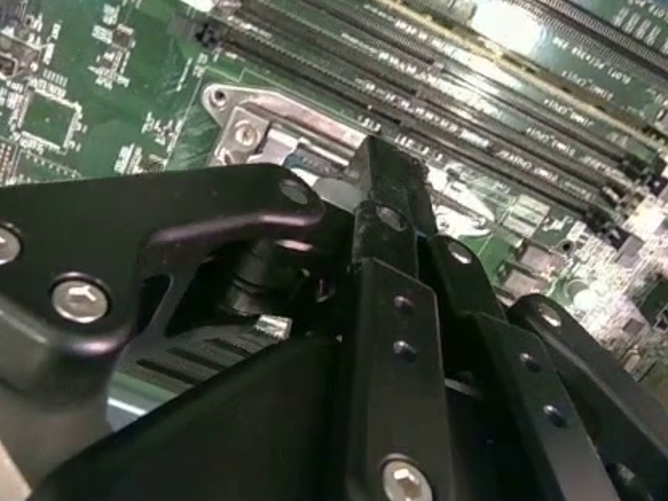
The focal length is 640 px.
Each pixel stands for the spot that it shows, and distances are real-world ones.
Between the point at (522, 111) and the point at (326, 66), the distance is six centimetres.
The point at (201, 358) and the point at (508, 180) sit about thirteen centimetres from each other.
Seen from the camera, the point at (522, 111) lies at a depth of twenty centimetres.
